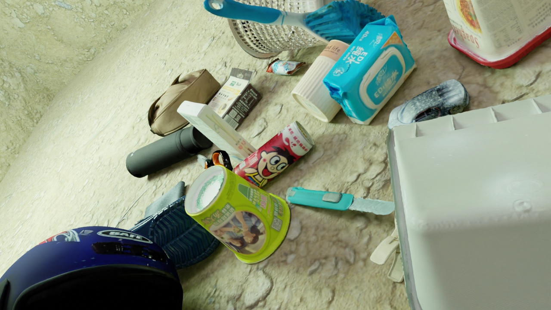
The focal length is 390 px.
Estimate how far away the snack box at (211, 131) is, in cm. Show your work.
Edge pixels: (183, 101), (247, 156)
True size ≈ 14.5 cm
Size in the image = √((247 − 183)² + (156 − 101)²) = 84 px
Depth = focal length × true size ÷ size in the image = 390 × 14.5 ÷ 84 = 67.3 cm
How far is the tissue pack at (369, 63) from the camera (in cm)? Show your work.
Edge pixels: (395, 20), (330, 97)
True size ≈ 14.5 cm
Size in the image = √((395 − 330)² + (97 − 20)²) = 101 px
Depth = focal length × true size ÷ size in the image = 390 × 14.5 ÷ 101 = 56.0 cm
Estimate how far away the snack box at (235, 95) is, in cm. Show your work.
Edge pixels: (253, 72), (218, 115)
True size ≈ 12.1 cm
Size in the image = √((253 − 218)² + (115 − 72)²) = 55 px
Depth = focal length × true size ÷ size in the image = 390 × 12.1 ÷ 55 = 85.8 cm
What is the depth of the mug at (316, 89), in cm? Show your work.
Edge pixels: (349, 45), (303, 108)
True size ≈ 12.8 cm
Size in the image = √((349 − 303)² + (108 − 45)²) = 78 px
Depth = focal length × true size ÷ size in the image = 390 × 12.8 ÷ 78 = 64.0 cm
